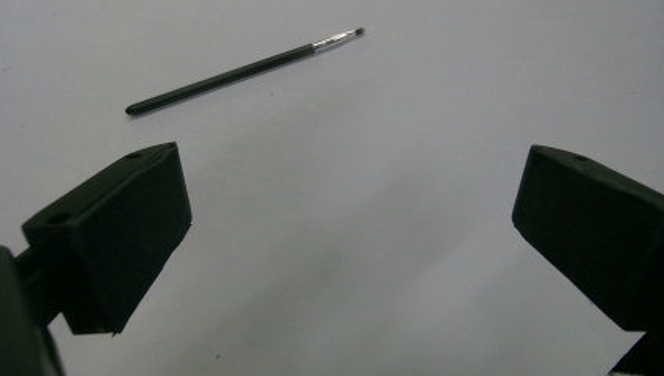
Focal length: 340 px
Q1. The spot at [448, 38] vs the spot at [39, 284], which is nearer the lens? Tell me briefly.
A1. Going with the spot at [39, 284].

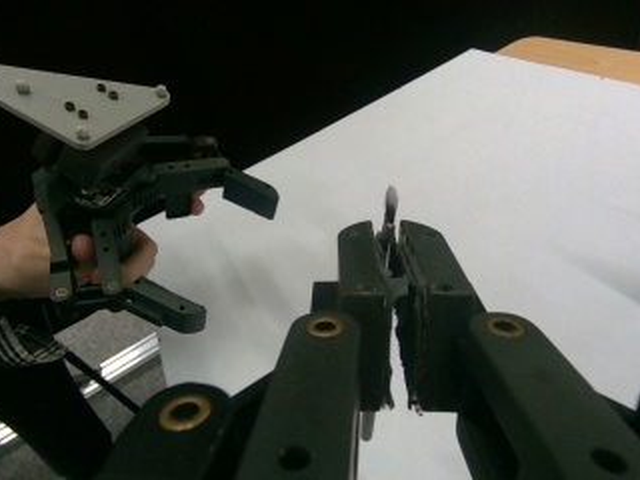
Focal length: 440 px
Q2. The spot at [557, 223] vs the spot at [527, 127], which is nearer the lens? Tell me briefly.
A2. Going with the spot at [557, 223].

